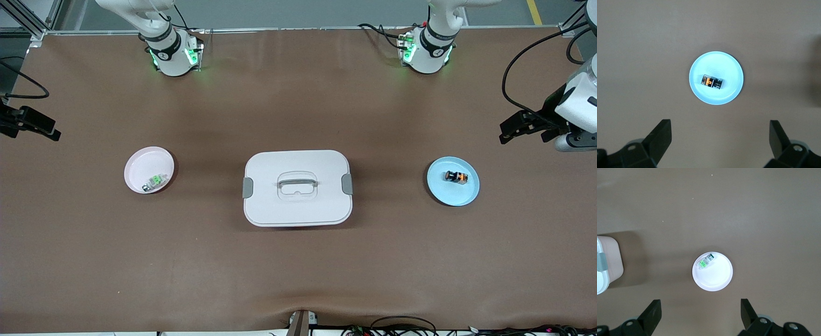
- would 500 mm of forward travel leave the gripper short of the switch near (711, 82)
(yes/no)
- no
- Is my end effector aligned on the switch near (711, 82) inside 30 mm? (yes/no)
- no
